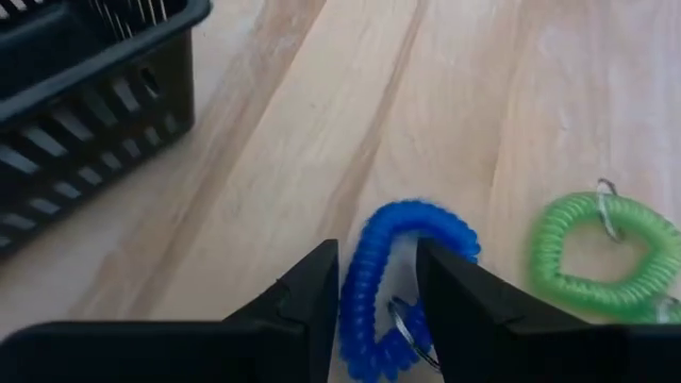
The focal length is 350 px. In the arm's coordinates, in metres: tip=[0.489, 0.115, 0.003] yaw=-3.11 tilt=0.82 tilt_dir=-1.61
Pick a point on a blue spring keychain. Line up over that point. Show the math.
Blue spring keychain: at (399, 279)
Going straight down, the gripper lands at: (375, 251)
Gap right in the picture ≈ 0.008 m
Gap up in the picture ≈ -0.008 m
Picture right, in the arm's axes = (cos(yaw), sin(yaw)) = (cos(-3.11), sin(-3.11)) = (-1.000, -0.032)
Picture up, in the arm's axes = (-sin(yaw), cos(yaw)) = (0.032, -1.000)
Move = gap right × picture right + gap up × picture up = 0.008 × (-1.000, -0.032) + (-0.008) × (0.032, -1.000) = (-0.008, 0.008) m
Goal = tip + move = (0.489, 0.115) + (-0.008, 0.008) = (0.481, 0.123) m
Length of the move = √((-0.008)² + 0.008²) = 0.011 m
Lined up already (within 0.02 m)? 0.011 < 0.02, so yes
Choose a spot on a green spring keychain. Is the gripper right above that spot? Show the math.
Green spring keychain: at (601, 253)
Going straight down, the gripper lands at: (375, 251)
Gap right in the picture ≈ 0.080 m
Gap up in the picture ≈ 0.002 m
Picture right, in the arm's axes = (cos(yaw), sin(yaw)) = (cos(-3.11), sin(-3.11)) = (-1.000, -0.032)
Picture up, in the arm's axes = (-sin(yaw), cos(yaw)) = (0.032, -1.000)
Move = gap right × picture right + gap up × picture up = 0.080 × (-1.000, -0.032) + 0.002 × (0.032, -1.000) = (-0.080, -0.005) m
Goal = tip + move = (0.489, 0.115) + (-0.080, -0.005) = (0.409, 0.110) m
Length of the move = √((-0.080)² + (-0.005)²) = 0.080 m
Lined up (within 0.02 m)? 0.080 ≥ 0.02, so no
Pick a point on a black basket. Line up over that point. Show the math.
Black basket: at (86, 75)
Going straight down, the gripper lands at: (375, 251)
Gap right in the picture ≈ -0.070 m
Gap up in the picture ≈ 0.023 m
Picture right, in the arm's axes = (cos(yaw), sin(yaw)) = (cos(-3.11), sin(-3.11)) = (-1.000, -0.032)
Picture up, in the arm's axes = (-sin(yaw), cos(yaw)) = (0.032, -1.000)
Move = gap right × picture right + gap up × picture up = -0.070 × (-1.000, -0.032) + 0.023 × (0.032, -1.000) = (0.071, -0.021) m
Goal = tip + move = (0.489, 0.115) + (0.071, -0.021) = (0.560, 0.094) m
Length of the move = √(0.071² + (-0.021)²) = 0.074 m
Lined up already (within 0.02 m)? 0.074 ≥ 0.02, so no
